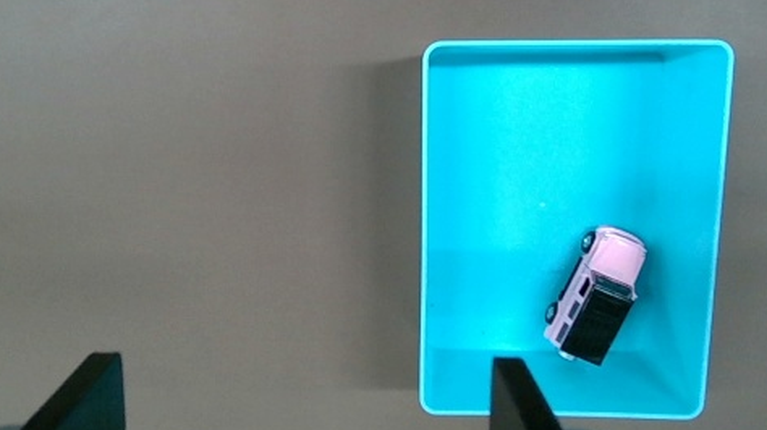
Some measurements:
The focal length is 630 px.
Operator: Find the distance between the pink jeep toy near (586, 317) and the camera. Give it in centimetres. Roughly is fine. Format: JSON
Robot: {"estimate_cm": 56}
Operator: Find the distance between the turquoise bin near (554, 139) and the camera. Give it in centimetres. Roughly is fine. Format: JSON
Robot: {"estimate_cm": 61}
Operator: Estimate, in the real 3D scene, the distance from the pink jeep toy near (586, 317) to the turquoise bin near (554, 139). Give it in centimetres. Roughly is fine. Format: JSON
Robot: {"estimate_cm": 17}
